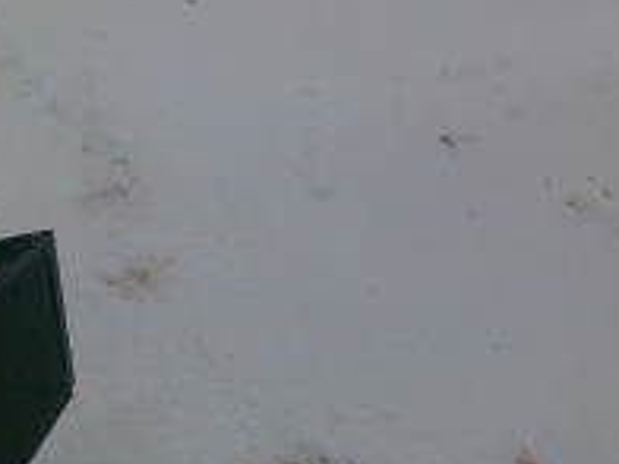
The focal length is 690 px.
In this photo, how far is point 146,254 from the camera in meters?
0.187

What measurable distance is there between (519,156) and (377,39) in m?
0.106

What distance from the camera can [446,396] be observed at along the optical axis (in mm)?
157

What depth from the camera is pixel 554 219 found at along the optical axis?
0.716 feet

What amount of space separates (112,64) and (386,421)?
7.56 inches

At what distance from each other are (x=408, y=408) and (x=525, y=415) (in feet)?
0.089

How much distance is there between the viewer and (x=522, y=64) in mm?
317

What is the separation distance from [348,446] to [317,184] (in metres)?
0.099

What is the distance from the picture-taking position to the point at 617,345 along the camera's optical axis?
17.6cm

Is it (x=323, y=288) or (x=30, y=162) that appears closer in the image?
(x=323, y=288)

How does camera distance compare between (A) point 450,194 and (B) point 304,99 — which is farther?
(B) point 304,99

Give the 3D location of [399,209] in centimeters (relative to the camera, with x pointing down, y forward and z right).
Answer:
(-0.7, 21.4, 2.8)

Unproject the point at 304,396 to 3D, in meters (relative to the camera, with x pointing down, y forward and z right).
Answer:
(0.037, 0.154, -0.001)

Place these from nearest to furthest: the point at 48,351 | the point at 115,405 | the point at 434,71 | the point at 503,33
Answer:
the point at 48,351 → the point at 115,405 → the point at 434,71 → the point at 503,33

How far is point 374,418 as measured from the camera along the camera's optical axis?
0.151 m

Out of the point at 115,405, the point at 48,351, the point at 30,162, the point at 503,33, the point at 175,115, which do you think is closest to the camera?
the point at 48,351

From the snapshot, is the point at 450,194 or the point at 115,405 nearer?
the point at 115,405

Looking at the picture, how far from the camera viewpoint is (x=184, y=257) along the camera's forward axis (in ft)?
0.616

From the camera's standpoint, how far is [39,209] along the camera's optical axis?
19.8cm

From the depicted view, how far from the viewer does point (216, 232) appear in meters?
0.197

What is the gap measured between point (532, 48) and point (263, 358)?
0.240 m

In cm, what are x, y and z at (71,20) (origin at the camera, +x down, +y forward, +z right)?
(-9.3, 30.5, -10.5)
